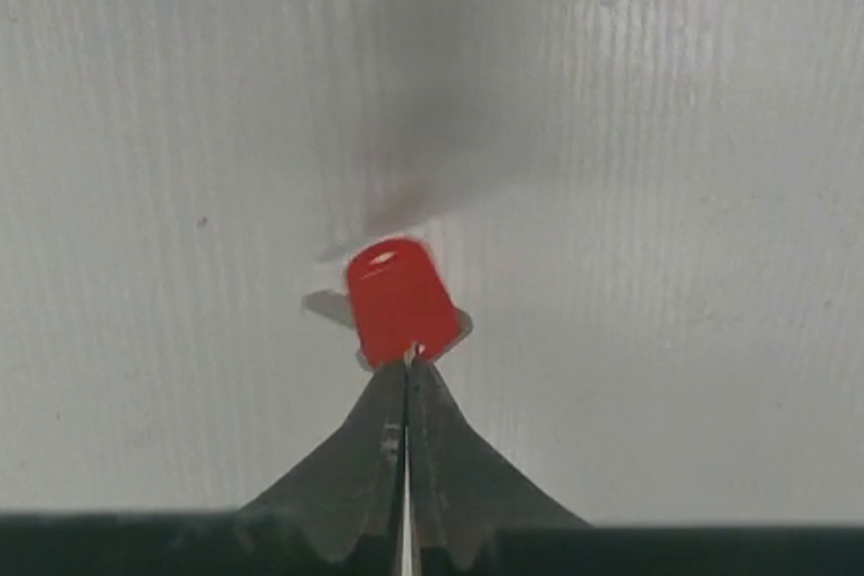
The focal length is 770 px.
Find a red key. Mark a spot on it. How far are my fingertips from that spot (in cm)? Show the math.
Where the fingertips would meet: at (406, 378), depth ~ 14.9 cm
Red key: at (400, 301), depth ~ 20.3 cm
Ahead = object depth - fingertip depth = 20.3 - 14.9 = 5.4 cm
Right of the fingertips ~ -0.2 cm
Down from the fingertips ~ -1.4 cm
Total distance = sqrt(ahead**2 + right**2 + down**2) = sqrt(5.4**2 + (-0.2)**2 + (-1.4)**2) = 5.6 cm
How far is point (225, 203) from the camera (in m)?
0.204
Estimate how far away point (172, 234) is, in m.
0.209
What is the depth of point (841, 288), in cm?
20.0
